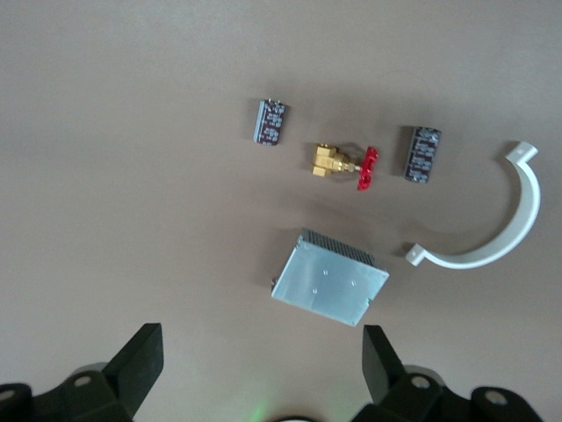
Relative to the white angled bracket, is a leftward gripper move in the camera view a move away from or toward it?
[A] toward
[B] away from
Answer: B
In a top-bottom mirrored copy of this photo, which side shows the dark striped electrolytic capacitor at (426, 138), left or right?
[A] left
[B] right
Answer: B
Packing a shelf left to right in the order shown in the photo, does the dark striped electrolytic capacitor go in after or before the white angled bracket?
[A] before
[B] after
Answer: A
